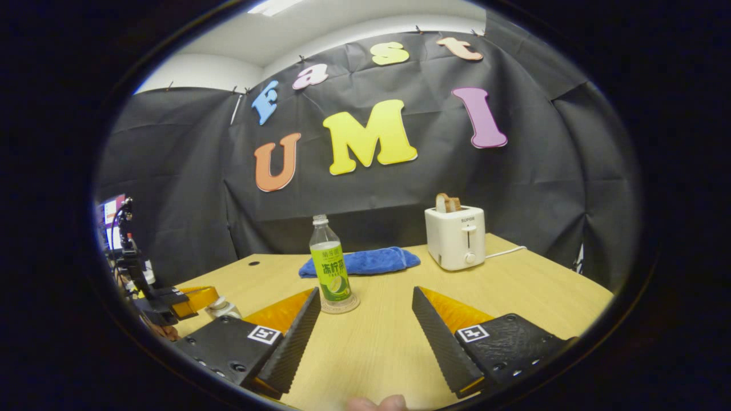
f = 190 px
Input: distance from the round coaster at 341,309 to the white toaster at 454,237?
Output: 29.9 centimetres
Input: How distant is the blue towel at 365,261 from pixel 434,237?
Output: 21.7 centimetres
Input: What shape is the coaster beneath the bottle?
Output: Round, like a flat disc
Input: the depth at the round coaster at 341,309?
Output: 30.6 centimetres
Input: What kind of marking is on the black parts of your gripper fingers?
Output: Each one has a square black-and-white marker, like a simple printed code.
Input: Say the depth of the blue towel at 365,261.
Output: 53.6 centimetres
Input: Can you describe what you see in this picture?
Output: I see a wooden table between my gripper's two fingers, with a green-labelled bottle on a coaster, a blue cloth and a white toaster holding bread, in front of a black backdrop with colourful letters.
